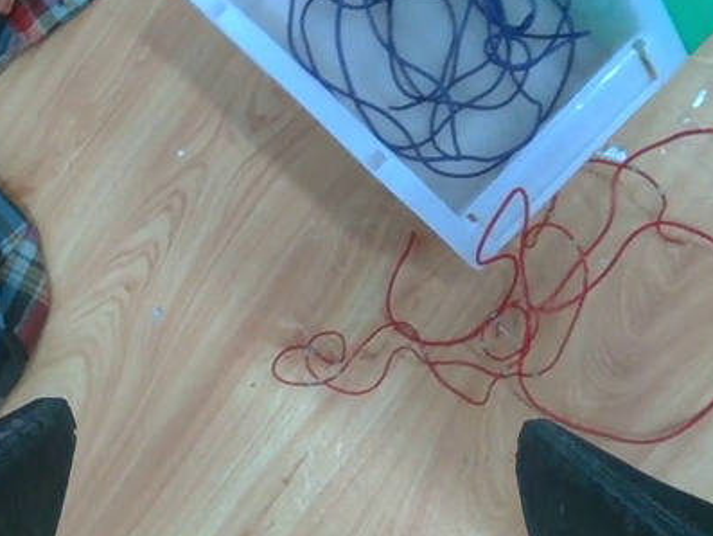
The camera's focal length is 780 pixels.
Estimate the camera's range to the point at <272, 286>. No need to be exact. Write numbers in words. three hundred eighty-six millimetres
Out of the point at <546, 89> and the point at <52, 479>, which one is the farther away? the point at <546, 89>
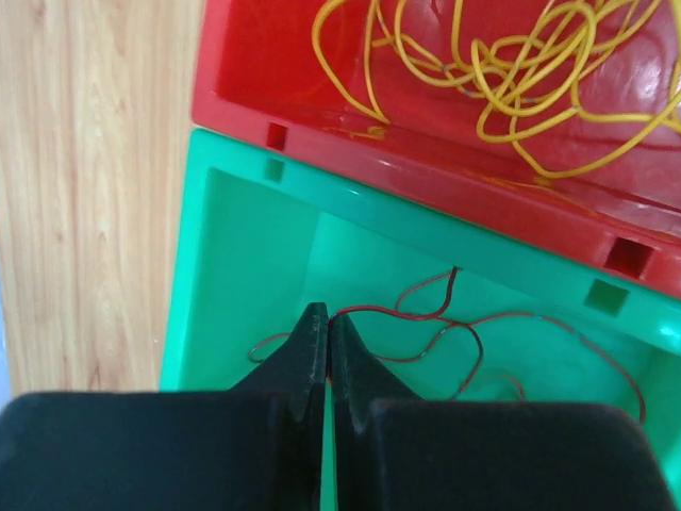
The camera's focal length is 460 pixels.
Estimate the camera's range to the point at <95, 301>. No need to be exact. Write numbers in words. three hundred twenty-eight millimetres
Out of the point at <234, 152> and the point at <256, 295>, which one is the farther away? the point at <256, 295>
